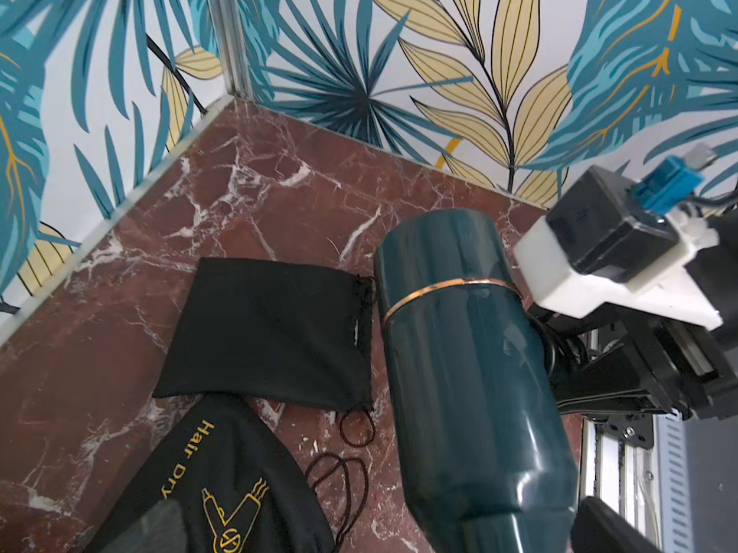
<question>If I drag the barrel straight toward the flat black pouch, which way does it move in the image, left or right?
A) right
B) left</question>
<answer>B</answer>
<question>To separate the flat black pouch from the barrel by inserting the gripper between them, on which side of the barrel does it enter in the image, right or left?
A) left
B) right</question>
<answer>A</answer>
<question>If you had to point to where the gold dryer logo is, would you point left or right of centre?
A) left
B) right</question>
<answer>A</answer>
